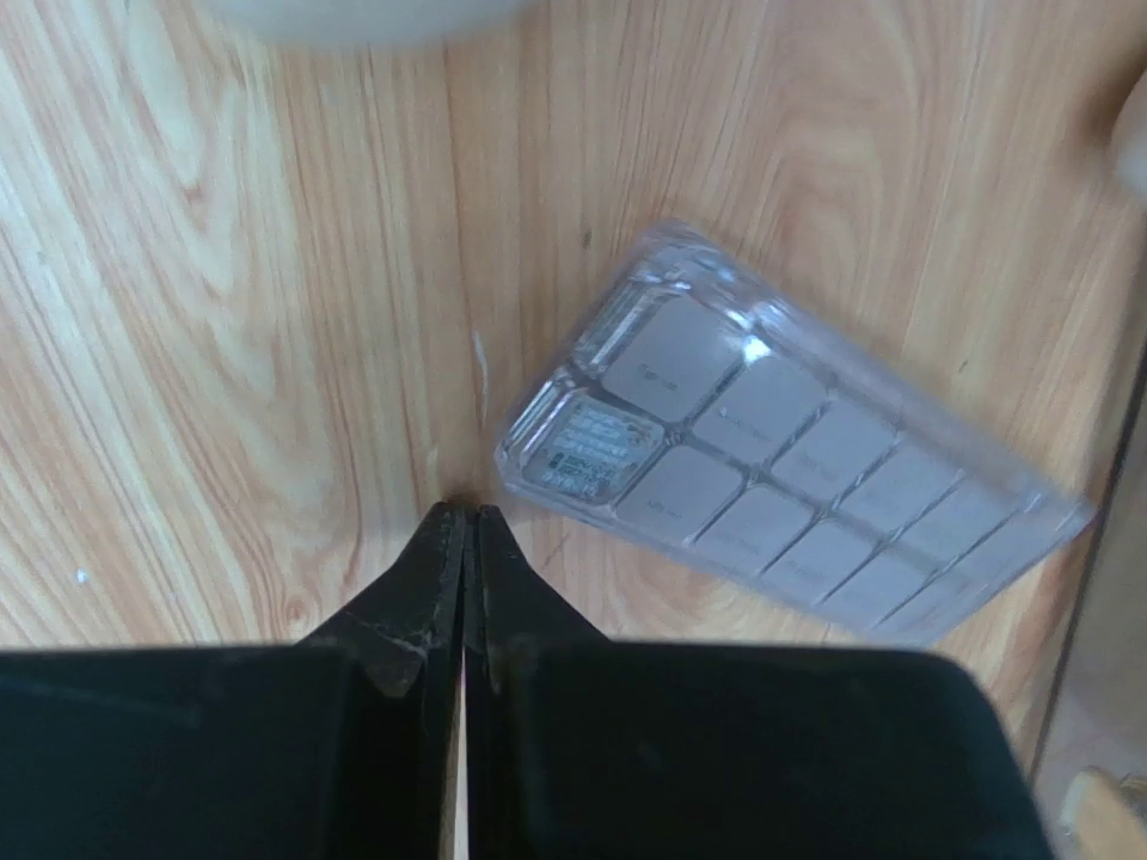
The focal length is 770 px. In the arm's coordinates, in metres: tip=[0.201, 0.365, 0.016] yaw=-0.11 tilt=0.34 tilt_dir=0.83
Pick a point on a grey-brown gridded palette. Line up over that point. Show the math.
Grey-brown gridded palette: pixel (786, 484)
Spot straight below the gripper: (459, 511)
Offset right in the image ≈ 0.061 m
Offset up in the image ≈ 0.006 m
Image right, in the arm's axes = (cos(yaw), sin(yaw)) = (cos(-0.11), sin(-0.11)) = (0.994, -0.110)
Image up, in the arm's axes = (-sin(yaw), cos(yaw)) = (0.110, 0.994)
Move = offset right * image right + offset up * image up = 0.061 * (0.994, -0.110) + 0.006 * (0.110, 0.994) = (0.061, -0.001) m
Goal = tip + move = (0.201, 0.365) + (0.061, -0.001) = (0.262, 0.364) m
Distance to move = sqrt(0.061^2 + (-0.001)^2) = 0.061 m
Lined up before the move (within 0.02 m)? 0.061 >= 0.02, so no
